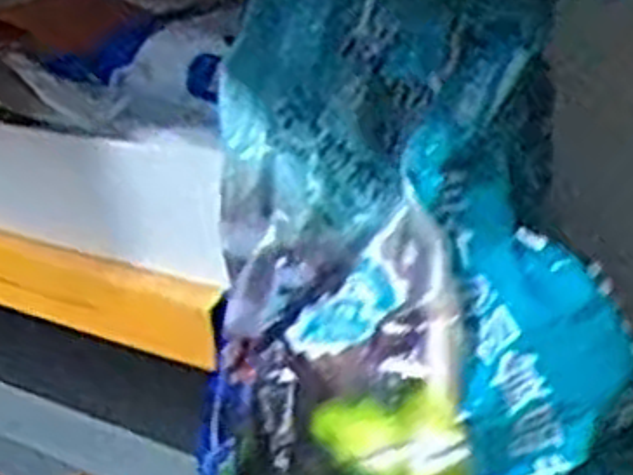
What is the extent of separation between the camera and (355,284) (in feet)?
2.063

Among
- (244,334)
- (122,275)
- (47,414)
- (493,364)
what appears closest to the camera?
(493,364)

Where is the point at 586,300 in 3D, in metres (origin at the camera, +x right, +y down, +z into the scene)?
(0.132, 0.030, 0.599)

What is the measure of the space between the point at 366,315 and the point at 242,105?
15.6 centimetres

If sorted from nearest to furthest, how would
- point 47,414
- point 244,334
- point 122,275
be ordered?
1. point 244,334
2. point 122,275
3. point 47,414

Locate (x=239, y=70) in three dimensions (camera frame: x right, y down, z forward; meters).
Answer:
(-0.042, -0.091, 0.698)

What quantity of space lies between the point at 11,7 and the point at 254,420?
0.375 meters

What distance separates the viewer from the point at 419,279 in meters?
0.619

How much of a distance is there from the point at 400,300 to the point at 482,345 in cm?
4.8

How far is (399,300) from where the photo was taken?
0.606 meters

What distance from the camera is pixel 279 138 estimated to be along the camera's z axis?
683mm

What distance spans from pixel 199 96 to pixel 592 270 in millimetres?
338

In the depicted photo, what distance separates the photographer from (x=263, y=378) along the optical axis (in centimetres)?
64.2

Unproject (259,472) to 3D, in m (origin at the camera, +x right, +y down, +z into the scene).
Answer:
(-0.029, 0.119, 0.633)

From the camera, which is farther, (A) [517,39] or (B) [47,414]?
(B) [47,414]

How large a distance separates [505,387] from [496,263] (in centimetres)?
7.7

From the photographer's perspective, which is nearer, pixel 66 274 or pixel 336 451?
pixel 336 451

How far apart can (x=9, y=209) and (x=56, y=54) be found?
0.126 m

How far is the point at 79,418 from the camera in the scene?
0.830 m

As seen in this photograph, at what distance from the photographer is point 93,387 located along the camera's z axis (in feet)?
2.676

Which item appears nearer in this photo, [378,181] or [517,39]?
[517,39]

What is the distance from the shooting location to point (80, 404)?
824 mm

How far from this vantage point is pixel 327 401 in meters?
0.599
